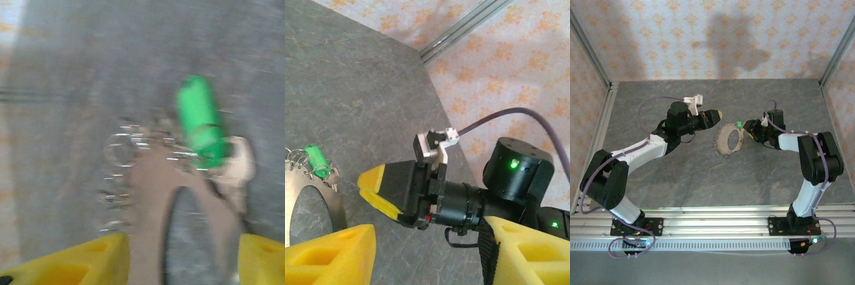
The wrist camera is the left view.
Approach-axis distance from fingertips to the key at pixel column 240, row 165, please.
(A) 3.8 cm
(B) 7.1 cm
A

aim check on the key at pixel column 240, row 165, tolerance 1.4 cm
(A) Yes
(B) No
B

